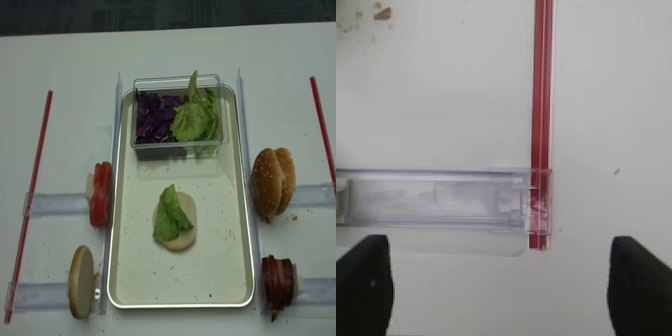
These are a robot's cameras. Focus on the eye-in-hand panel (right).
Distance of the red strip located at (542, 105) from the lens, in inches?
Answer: 9.5 inches.
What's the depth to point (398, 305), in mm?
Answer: 259 millimetres.
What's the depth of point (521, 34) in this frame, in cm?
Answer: 23.5 centimetres.
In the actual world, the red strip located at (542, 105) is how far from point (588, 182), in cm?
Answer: 5.2 centimetres.
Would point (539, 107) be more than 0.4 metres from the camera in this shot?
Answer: No.
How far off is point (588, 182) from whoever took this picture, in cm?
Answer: 24.7 centimetres.
